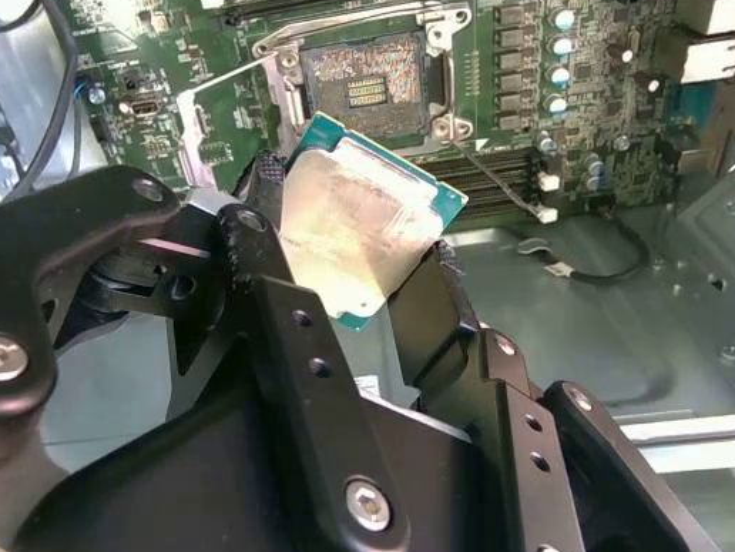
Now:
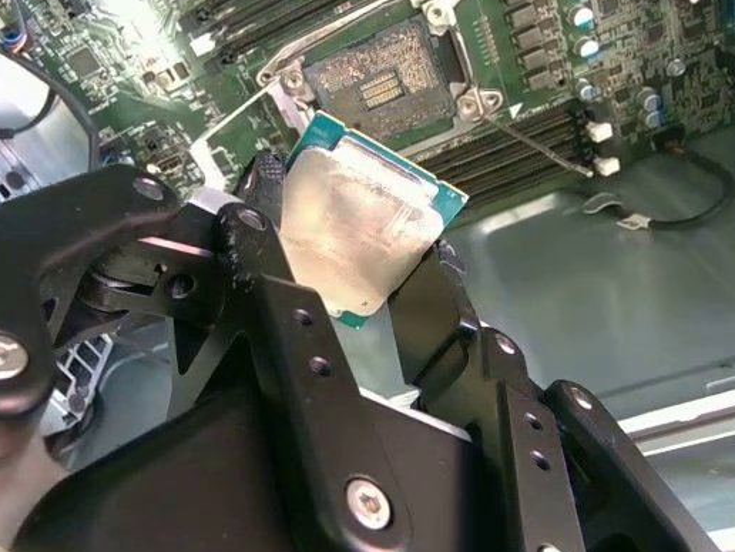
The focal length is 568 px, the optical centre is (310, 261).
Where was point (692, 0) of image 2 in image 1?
[650, 88]
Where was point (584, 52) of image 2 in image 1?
[552, 107]
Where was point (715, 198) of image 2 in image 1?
[629, 264]
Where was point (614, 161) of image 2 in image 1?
[553, 212]
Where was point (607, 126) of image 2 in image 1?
[556, 178]
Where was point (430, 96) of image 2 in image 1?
[410, 110]
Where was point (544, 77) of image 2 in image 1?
[513, 121]
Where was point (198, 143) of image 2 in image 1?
[183, 98]
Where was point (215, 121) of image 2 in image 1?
[201, 79]
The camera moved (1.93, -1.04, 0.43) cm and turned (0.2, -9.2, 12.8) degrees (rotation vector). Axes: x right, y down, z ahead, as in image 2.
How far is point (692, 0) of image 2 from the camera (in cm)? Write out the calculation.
Same point in image 1: (650, 88)
Lens distortion: small
Without the rotation = (650, 88) rotated by (-0.2, 9.2, -12.8) degrees = (732, -19)
Parallax in x = 732 - 692 = 40 px
Pixels from centre = 732 - 310 = 422 px
Depth = (focal length · move right - pixels from centre · move ahead) / parallax = (568 · 1.93 - 422 · 0.43) / 40 = (1096.24 - 181.46) / 40 = 914.78 / 40 = 22.9 cm
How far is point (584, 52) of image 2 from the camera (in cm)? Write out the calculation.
Same point in image 1: (552, 107)
Lens distortion: small
Without the rotation = (552, 107) rotated by (-0.2, 9.2, -12.8) degrees = (623, 32)
Parallax in x = 623 - 584 = 39 px
Pixels from centre = 623 - 310 = 313 px
Depth = (focal length · move right - pixels from centre · move ahead) / parallax = (568 · 1.93 - 313 · 0.43) / 39 = (1096.24 - 134.59) / 39 = 961.65 / 39 = 24.7 cm
